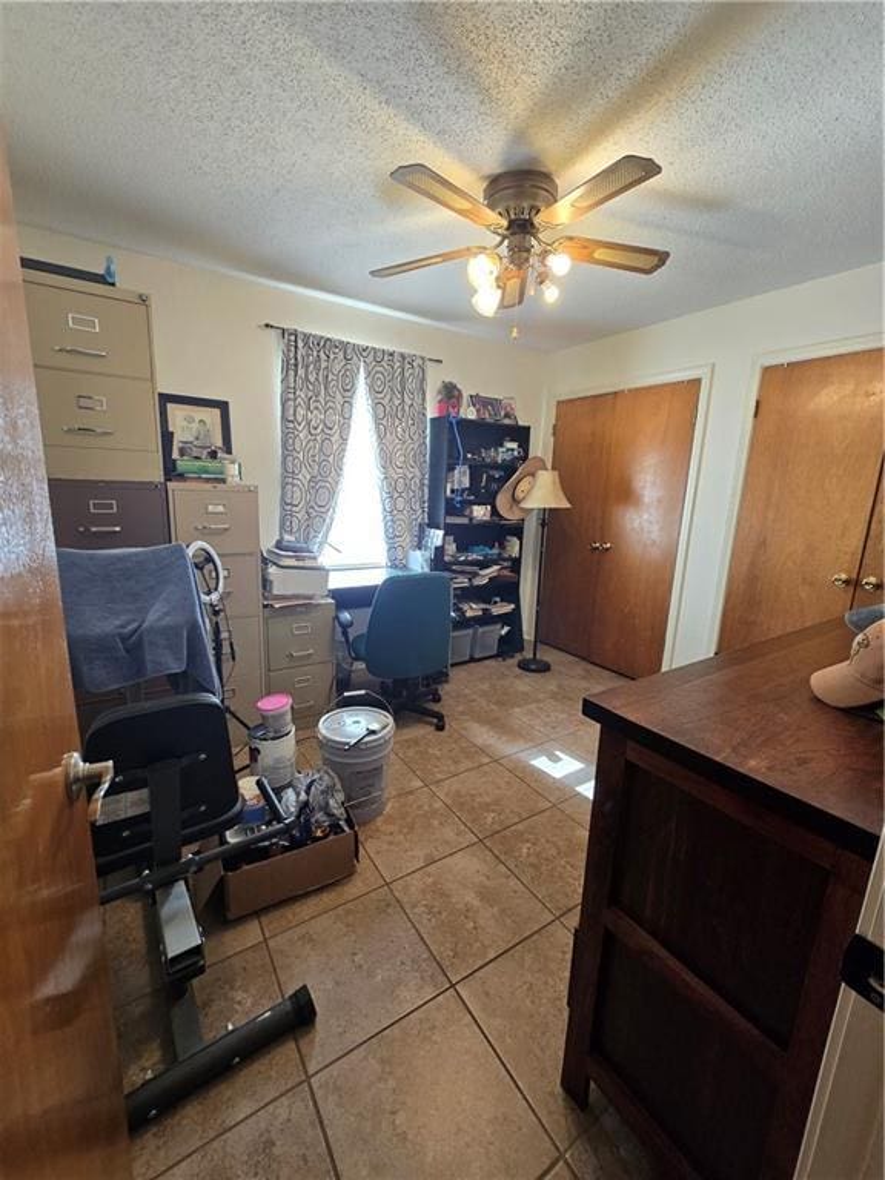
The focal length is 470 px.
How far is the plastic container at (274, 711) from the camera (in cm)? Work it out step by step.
Edge pixels: (275, 693), (275, 735)
Actual span ≈ 17.9 cm
Span in the image = 735 − 693 = 42 px
Depth = focal length × actual span ÷ span in the image = 470 × 17.9 ÷ 42 = 200.3 cm
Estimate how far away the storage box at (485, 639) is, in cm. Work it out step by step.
Edge pixels: (486, 624), (486, 659)
Actual span ≈ 28.6 cm
Span in the image = 659 − 624 = 35 px
Depth = focal length × actual span ÷ span in the image = 470 × 28.6 ÷ 35 = 384.1 cm
